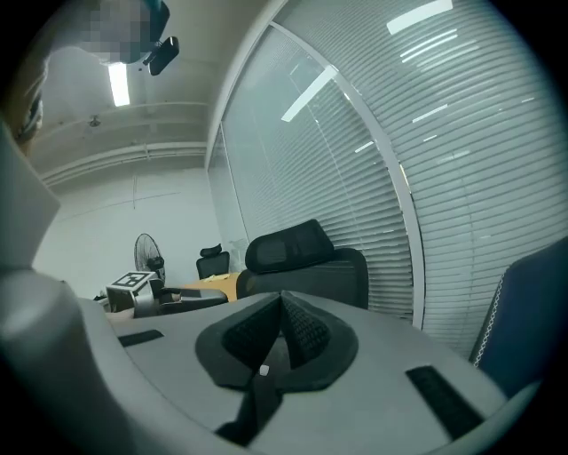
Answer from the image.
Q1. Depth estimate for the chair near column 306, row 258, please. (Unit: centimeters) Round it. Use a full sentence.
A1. The estimated depth of the chair near column 306, row 258 from the camera is 47 cm.

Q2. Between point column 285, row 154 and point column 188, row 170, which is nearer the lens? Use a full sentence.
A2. Of point column 188, row 170 and point column 285, row 154, the lower depth value goes to point column 285, row 154.

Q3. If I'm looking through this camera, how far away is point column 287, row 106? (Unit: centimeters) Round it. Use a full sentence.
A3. In this image, the depth of point column 287, row 106 is roughly 54 cm.

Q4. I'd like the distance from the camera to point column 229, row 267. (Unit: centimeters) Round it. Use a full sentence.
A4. Along the camera's viewing axis, point column 229, row 267 is 172 cm out.

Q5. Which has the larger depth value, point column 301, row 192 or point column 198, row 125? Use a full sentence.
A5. Between point column 301, row 192 and point column 198, row 125, the one lying at greater depth is point column 198, row 125.

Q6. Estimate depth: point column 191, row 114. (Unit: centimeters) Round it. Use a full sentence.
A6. Point column 191, row 114 lies at roughly 161 cm from the camera.

